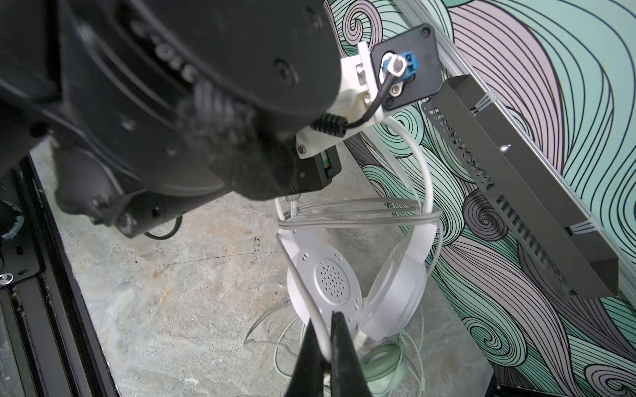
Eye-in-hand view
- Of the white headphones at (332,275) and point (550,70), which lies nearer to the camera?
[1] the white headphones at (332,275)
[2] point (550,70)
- [1] the white headphones at (332,275)
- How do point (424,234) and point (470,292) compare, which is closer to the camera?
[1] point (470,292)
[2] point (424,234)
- [2] point (424,234)
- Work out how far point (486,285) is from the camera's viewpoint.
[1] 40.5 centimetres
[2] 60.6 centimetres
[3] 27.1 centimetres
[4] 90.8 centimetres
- [2] 60.6 centimetres
